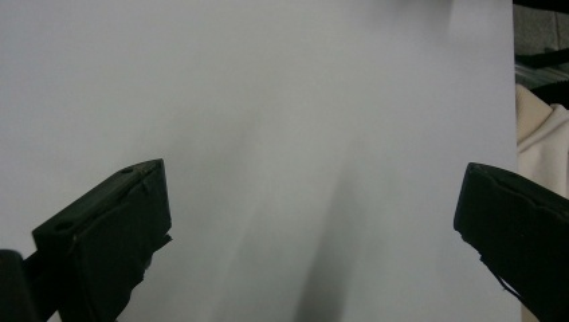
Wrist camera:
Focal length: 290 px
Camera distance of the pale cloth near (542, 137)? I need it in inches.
9.2 inches

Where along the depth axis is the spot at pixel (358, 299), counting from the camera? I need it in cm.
13.9 centimeters

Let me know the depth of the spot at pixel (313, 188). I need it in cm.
16.1 centimeters

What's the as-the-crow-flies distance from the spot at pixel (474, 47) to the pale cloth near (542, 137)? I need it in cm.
9.3 centimeters

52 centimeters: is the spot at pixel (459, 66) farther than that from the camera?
no

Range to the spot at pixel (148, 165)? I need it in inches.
3.2 inches

